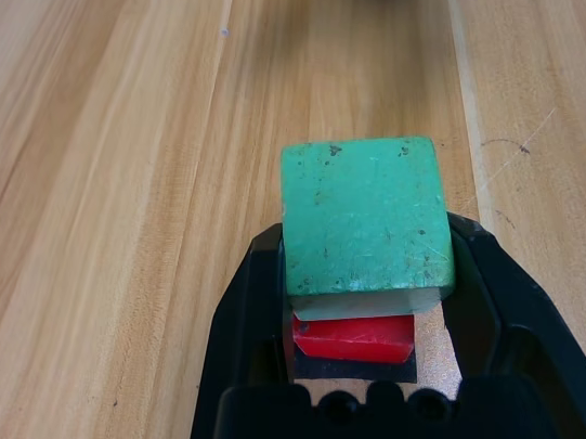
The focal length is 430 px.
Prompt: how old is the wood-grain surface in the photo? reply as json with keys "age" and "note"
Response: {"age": null, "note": "can't tell its age from the photo"}

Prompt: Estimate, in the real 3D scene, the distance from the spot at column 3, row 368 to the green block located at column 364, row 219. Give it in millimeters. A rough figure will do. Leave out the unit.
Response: 181

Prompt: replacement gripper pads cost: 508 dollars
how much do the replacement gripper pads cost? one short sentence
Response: the replacement gripper pads cost 508 dollars.

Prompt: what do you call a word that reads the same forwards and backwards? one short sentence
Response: it's called a palindrome.

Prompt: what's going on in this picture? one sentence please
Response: a black gripper is holding a worn green block above a red one on a wood-grain surface.

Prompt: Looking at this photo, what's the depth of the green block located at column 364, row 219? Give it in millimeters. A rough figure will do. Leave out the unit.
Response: 102

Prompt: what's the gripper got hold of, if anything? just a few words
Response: a scuffed green block

